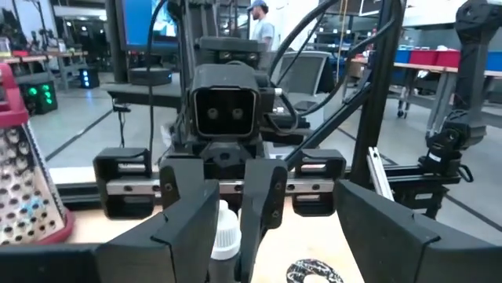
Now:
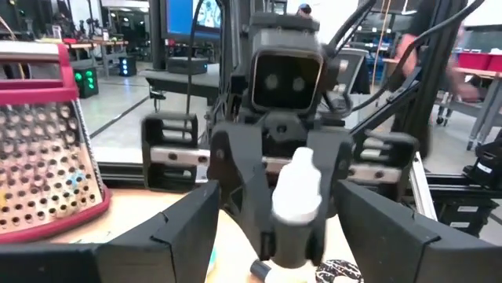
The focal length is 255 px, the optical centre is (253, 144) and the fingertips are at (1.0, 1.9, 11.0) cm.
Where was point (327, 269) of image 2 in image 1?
[297, 269]
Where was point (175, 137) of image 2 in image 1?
[130, 168]
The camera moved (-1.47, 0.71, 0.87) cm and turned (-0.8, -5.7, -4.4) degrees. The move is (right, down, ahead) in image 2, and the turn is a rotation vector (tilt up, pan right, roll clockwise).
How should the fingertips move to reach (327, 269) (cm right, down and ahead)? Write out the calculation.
In image 1: (297, 269)
Lens distortion: small
Corrected for the turn = (297, 269) rotated by (0.8, 5.7, 4.4) degrees = (313, 271)
Shift in x = 313 − 327 = -14 px
Pixels from centre = 313 − 253 = 60 px
Depth = (focal length × move right − pixels from centre × move ahead) / shift = (255 × (-1.47) − 60 × 0.87) / (-14) = (-374.85 − 52.2) / (-14) = -427.05 / (-14) = 30.5 cm
Right of the camera ≈ 9.0 cm
Down from the camera ≈ 15.1 cm
Offset = (right, down, depth) − fingertips = (9.0, 15.1, 30.5) − (1.0, 1.9, 11.0) = (8.0, 13.2, 19.5) cm
Between the fingers? no
